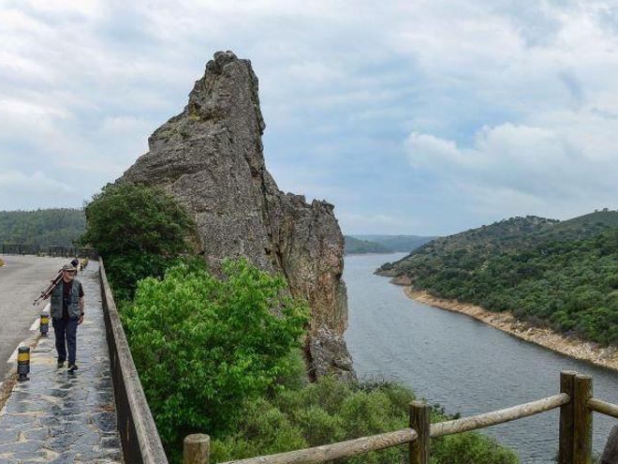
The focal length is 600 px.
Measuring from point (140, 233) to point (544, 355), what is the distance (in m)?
47.0

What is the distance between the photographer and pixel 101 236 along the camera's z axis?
31506 mm

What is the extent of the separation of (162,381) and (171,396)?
1.96 feet

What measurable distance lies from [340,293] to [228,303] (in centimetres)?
3458

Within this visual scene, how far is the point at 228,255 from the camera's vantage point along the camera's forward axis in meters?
36.5

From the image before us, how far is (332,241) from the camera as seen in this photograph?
168 ft

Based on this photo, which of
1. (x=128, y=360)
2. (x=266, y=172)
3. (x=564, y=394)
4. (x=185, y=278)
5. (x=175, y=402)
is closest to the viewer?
(x=564, y=394)

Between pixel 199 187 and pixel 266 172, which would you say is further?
pixel 266 172

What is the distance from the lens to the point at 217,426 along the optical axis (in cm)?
1847

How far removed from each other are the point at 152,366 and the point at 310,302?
29164 mm

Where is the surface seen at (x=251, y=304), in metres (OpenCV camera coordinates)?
(-1.84, 2.30, 19.09)

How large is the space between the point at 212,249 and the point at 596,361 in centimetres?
4290

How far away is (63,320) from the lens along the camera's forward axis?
12.1 metres

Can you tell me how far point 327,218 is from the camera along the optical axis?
52.2 meters

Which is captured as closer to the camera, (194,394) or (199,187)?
(194,394)

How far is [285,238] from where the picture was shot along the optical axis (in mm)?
48164

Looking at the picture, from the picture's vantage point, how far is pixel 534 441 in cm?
3532

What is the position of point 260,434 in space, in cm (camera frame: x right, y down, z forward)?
(-183, 768, 2271)

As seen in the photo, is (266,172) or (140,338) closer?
(140,338)

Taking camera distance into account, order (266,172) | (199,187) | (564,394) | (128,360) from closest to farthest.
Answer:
(564,394) → (128,360) → (199,187) → (266,172)

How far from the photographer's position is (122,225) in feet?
101

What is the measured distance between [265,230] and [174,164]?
8688 millimetres

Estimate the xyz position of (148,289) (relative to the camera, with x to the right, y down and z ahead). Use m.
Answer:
(-4.95, 1.76, 18.58)
